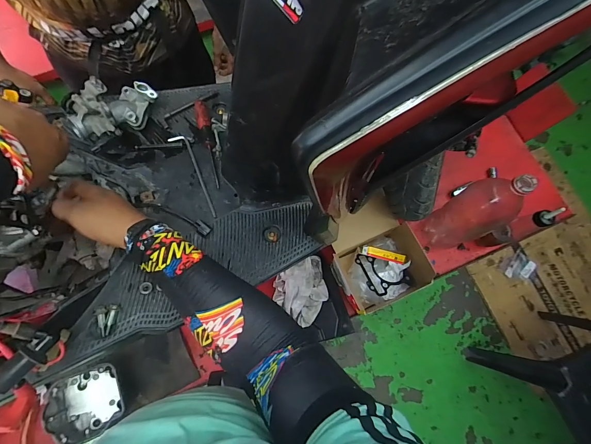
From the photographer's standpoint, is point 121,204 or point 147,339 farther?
point 147,339

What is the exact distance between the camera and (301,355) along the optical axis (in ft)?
1.058

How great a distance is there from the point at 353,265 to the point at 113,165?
1.608 feet

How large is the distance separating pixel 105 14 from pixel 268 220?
1.716 feet

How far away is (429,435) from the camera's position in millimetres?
1285

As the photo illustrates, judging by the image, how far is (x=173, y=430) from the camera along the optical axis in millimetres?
285

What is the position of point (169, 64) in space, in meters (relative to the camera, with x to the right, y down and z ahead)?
(-0.339, -0.424, 0.816)

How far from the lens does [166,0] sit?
27.39 inches

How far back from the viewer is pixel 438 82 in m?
0.131

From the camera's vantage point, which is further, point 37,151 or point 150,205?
point 150,205

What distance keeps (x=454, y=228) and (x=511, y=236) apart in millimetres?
141

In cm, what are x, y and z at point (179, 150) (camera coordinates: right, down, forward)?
(-20.0, -12.3, 52.3)

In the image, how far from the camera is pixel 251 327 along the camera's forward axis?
33.9cm

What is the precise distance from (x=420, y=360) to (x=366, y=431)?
1264 millimetres

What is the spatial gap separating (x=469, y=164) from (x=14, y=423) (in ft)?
3.440

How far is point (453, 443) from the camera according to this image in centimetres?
125.6

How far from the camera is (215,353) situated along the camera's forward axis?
1.158ft

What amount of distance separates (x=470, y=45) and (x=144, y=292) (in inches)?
17.72

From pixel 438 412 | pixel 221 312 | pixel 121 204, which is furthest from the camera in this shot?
pixel 438 412

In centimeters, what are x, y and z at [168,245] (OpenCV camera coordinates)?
(-15.8, 2.9, 37.7)

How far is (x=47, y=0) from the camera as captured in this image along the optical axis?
1.796 feet

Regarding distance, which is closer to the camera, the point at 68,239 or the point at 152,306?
the point at 152,306

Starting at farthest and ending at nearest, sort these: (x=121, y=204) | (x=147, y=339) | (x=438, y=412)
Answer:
(x=438, y=412)
(x=147, y=339)
(x=121, y=204)
